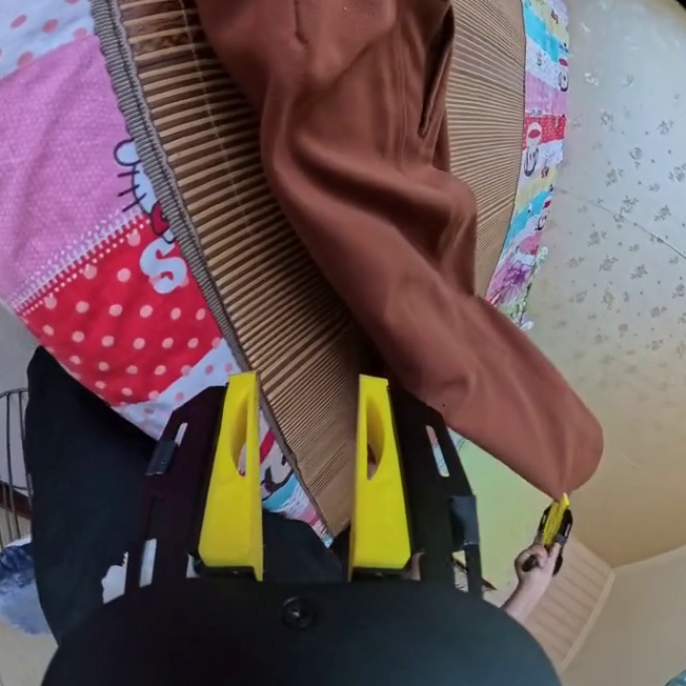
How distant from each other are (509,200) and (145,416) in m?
0.774

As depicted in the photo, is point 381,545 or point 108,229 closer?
point 381,545

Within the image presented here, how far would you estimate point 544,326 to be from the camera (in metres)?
1.369

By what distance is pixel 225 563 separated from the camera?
0.172 ft

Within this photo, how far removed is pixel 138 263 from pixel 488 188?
0.555 meters

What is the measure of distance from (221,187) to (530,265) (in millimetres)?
1090

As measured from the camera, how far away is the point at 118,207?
0.116m

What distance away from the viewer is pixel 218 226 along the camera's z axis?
16.5 centimetres

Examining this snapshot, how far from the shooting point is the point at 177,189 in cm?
13.7

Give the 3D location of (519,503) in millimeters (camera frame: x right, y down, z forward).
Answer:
(1415, 1187, 1883)

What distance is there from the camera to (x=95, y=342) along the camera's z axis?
5.29 inches

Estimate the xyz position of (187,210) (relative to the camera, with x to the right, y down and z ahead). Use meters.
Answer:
(-0.085, -0.078, 0.147)

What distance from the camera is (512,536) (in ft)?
5.710

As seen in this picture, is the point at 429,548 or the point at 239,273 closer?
the point at 429,548

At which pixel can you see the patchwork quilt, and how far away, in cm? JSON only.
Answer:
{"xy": [66, 214], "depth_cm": 9.6}

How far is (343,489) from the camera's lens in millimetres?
597

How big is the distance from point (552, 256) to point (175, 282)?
149.1 centimetres

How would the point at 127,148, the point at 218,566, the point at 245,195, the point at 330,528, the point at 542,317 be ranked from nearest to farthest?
the point at 218,566 → the point at 127,148 → the point at 245,195 → the point at 330,528 → the point at 542,317
